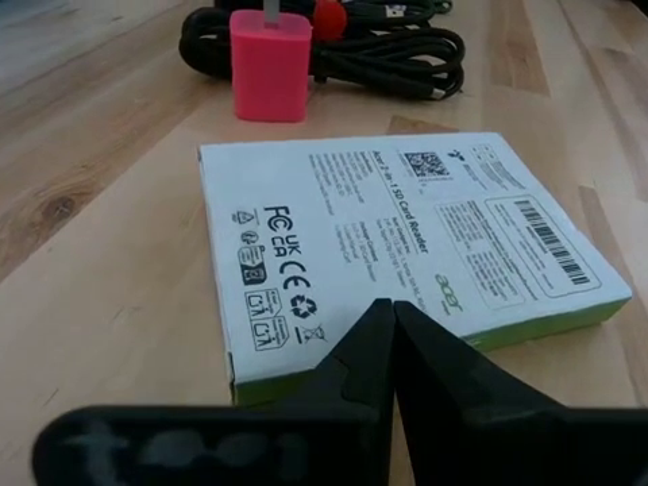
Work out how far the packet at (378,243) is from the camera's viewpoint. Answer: 14.2 centimetres
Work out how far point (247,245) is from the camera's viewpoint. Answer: 13.4 centimetres
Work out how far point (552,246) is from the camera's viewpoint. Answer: 14.8 centimetres
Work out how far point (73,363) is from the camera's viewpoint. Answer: 11.1 centimetres
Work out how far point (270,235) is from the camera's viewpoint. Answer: 13.8 centimetres
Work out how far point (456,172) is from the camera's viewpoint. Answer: 17.5 centimetres
